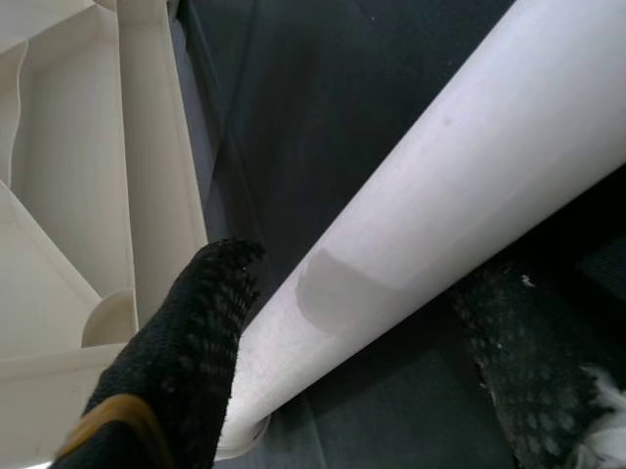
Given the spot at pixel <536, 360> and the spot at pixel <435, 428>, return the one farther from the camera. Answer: the spot at pixel <435, 428>
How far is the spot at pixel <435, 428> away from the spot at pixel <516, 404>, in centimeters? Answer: 6.3 cm
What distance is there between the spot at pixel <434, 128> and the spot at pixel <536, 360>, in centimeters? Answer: 4.3 cm
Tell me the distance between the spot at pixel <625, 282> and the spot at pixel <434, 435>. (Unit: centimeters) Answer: 7.3 cm
